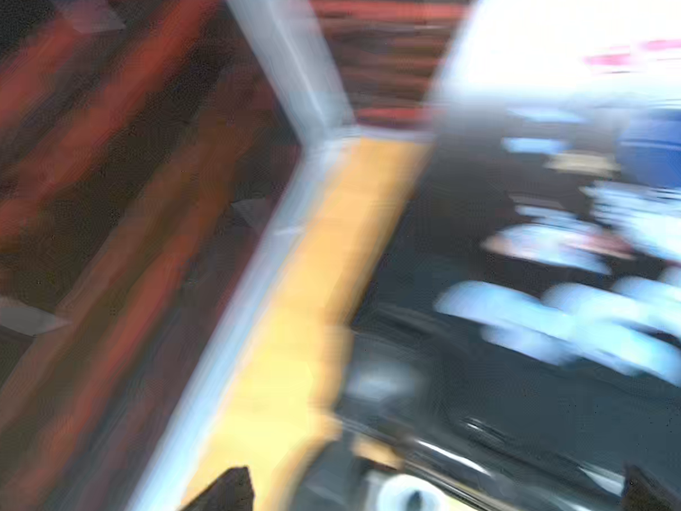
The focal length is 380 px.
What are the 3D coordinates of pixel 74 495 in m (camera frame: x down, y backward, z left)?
(0.227, -0.438, 0.260)

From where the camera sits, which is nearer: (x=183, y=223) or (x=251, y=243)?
(x=183, y=223)

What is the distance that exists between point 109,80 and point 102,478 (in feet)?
1.25

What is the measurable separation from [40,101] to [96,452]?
323mm

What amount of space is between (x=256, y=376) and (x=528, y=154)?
38.6cm

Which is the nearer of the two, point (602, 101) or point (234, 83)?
point (602, 101)

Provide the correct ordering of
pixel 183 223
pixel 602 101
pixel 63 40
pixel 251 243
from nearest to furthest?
1. pixel 602 101
2. pixel 63 40
3. pixel 183 223
4. pixel 251 243

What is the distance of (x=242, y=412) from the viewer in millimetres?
453

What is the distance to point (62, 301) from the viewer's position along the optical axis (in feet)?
1.33

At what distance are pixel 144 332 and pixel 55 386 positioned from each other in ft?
0.29

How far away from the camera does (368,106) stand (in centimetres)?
58.2

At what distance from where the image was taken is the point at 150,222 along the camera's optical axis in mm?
469

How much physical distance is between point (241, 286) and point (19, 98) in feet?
0.89

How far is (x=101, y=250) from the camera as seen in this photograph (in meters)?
0.43

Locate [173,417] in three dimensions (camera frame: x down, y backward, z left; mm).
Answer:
(181, -496, 190)

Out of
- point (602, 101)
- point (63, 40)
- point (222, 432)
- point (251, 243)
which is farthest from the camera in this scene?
point (251, 243)

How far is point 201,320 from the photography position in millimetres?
541

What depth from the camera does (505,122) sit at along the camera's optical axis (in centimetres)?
20.5

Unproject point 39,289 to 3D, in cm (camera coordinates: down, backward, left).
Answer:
(2.8, -38.8, 25.3)

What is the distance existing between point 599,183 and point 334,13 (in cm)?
40.9

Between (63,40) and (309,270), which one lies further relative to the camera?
(309,270)

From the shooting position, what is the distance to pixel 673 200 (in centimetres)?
15.5

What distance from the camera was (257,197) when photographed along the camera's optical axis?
1.972 ft
